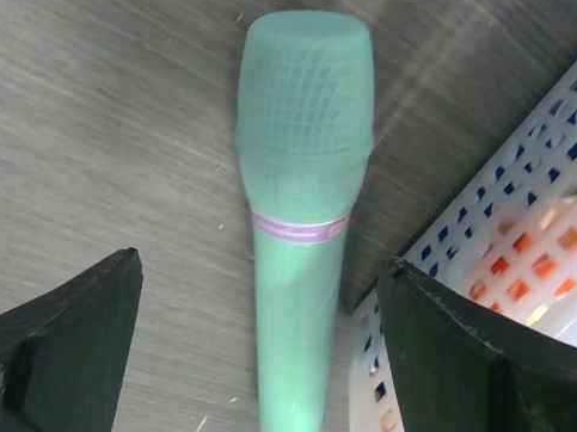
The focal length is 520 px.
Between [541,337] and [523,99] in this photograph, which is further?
[523,99]

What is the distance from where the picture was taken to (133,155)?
0.186m

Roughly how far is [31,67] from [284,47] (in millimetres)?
85

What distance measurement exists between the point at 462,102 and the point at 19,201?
17.3cm

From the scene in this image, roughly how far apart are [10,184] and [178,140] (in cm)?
6.3

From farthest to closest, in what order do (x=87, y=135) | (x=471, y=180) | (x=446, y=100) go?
(x=471, y=180) → (x=446, y=100) → (x=87, y=135)

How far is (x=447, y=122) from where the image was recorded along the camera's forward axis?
20.7 centimetres

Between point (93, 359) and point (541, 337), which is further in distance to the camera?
point (93, 359)

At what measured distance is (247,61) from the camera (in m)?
0.152

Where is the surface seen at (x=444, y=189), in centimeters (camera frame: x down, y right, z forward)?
(-1.2, 6.7, 22.5)

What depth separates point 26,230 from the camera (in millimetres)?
193

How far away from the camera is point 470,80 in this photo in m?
0.199

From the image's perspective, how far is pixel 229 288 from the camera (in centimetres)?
22.9

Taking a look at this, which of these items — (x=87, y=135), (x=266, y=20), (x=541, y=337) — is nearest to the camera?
(x=541, y=337)

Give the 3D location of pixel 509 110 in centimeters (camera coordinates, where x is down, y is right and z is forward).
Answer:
(-4.3, 8.9, 21.0)

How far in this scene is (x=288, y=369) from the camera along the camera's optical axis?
0.220 m

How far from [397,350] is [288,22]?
96 mm

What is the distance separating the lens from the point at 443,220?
0.217 meters

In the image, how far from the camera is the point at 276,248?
7.10 inches

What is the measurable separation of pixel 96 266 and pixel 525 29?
172 mm

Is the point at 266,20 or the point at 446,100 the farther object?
the point at 446,100

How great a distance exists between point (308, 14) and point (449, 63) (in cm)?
6.8

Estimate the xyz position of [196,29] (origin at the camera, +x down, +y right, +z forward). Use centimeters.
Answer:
(-6.2, -3.0, 16.7)
